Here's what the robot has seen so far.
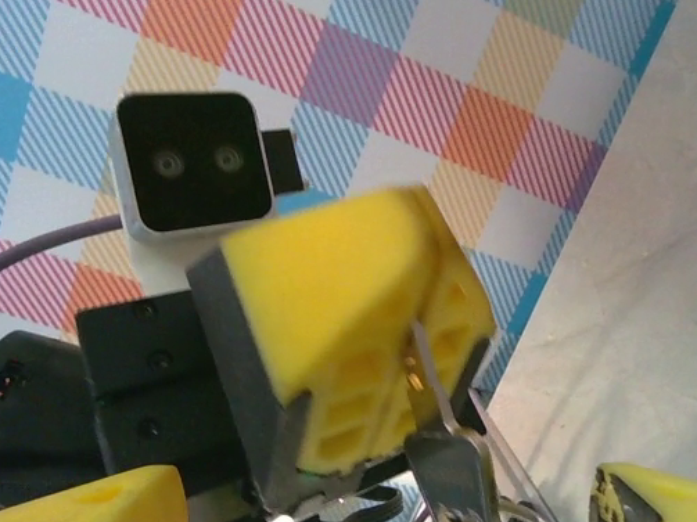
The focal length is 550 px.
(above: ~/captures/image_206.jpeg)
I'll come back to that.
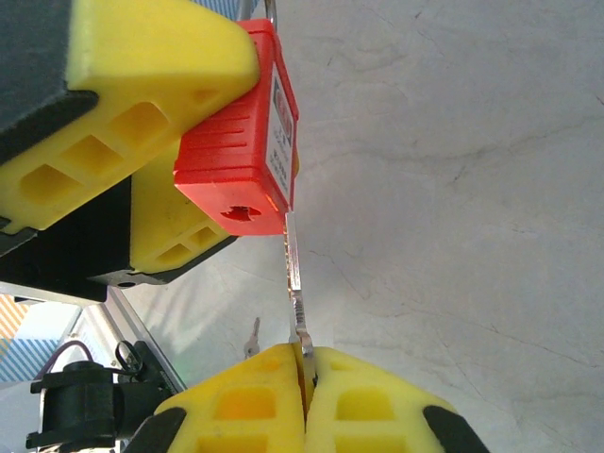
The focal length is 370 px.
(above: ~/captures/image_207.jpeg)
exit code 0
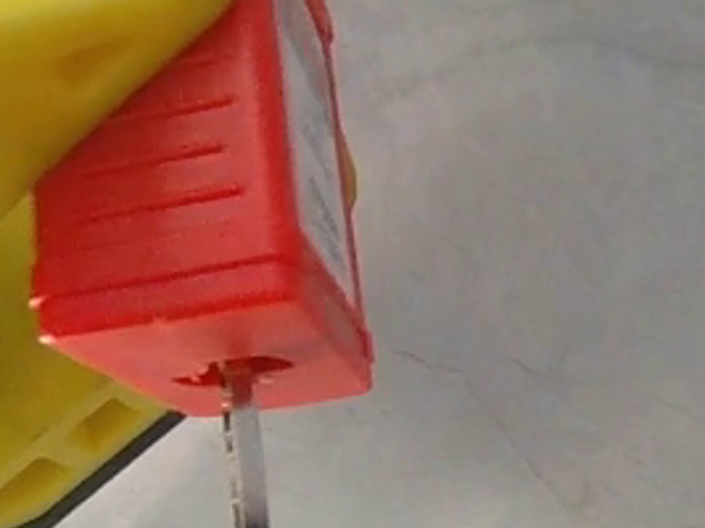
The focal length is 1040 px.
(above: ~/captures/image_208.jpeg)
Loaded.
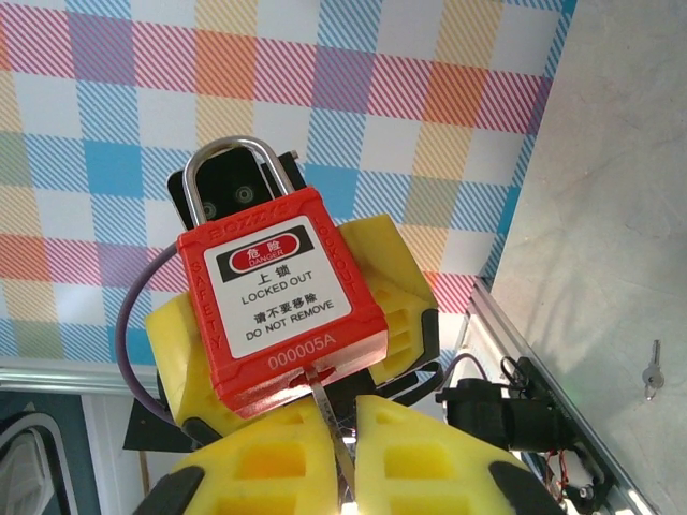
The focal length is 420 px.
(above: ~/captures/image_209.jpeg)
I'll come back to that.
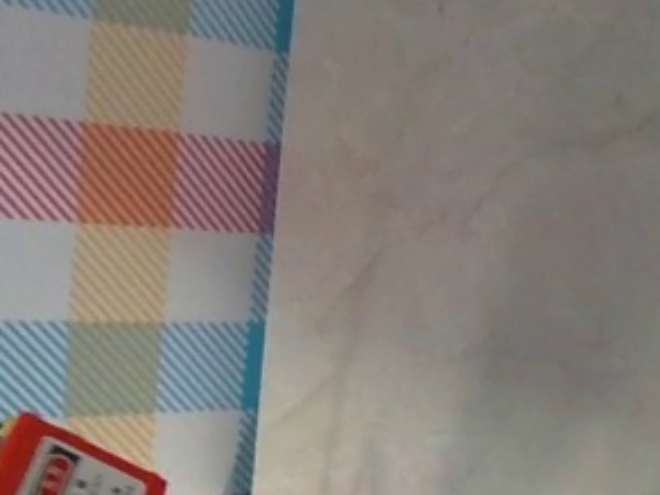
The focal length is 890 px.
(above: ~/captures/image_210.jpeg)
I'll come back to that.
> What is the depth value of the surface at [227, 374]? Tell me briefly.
86.0 cm from the camera.
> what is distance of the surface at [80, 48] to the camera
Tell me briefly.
Somewhere near 75.9 cm.
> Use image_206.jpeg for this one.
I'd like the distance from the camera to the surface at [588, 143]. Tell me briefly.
I'd estimate 65.2 cm.
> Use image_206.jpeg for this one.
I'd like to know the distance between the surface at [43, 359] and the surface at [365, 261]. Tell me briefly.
Around 16.3 cm, point to point.
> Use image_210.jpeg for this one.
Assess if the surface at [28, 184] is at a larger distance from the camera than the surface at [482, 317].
yep
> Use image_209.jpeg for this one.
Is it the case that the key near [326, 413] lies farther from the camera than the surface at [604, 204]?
nope
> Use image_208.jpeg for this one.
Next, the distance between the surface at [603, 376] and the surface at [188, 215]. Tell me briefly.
Roughly 26.7 cm.
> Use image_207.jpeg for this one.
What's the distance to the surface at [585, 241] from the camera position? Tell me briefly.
It's about 26.3 cm away.
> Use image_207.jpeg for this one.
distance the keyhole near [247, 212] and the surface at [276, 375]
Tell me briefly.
It's about 4.4 cm.
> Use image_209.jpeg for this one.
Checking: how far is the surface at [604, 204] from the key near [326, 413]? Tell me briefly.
Looks like 49.6 cm.
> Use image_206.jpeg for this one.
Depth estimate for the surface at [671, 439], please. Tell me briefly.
About 38.0 cm from the camera.
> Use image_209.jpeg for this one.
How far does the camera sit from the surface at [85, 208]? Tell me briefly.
Looks like 70.0 cm.
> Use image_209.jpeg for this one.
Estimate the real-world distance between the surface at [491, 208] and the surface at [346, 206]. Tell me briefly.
Estimated: 25.2 cm.
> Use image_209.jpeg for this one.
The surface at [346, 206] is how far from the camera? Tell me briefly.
Somewhere near 71.8 cm.
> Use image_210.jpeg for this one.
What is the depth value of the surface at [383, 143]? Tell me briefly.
Approximately 64.9 cm.
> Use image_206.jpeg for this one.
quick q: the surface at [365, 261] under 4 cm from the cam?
nope
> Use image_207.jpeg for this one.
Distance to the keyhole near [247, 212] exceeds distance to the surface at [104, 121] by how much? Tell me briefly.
Depth difference is 3.1 cm.
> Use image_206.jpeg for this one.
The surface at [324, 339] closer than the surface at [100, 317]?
yep
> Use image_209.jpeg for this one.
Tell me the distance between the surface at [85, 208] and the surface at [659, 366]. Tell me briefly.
80.5 cm
